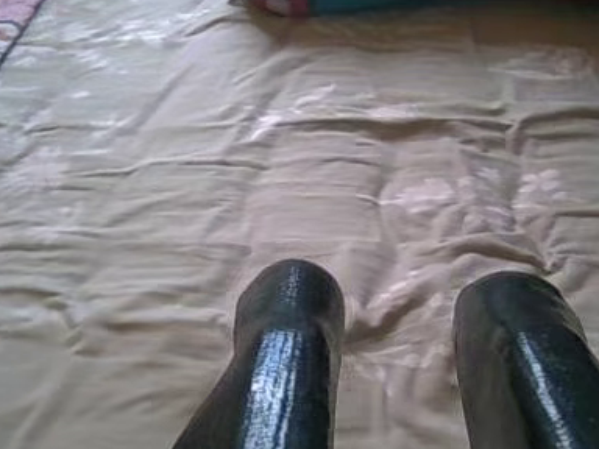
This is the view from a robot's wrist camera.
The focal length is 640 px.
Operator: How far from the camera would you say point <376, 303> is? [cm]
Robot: 55.5 cm
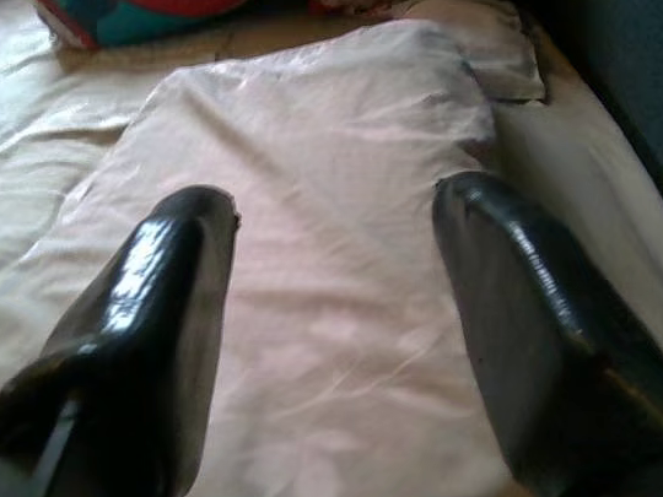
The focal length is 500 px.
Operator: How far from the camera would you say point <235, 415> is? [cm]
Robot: 23.1 cm
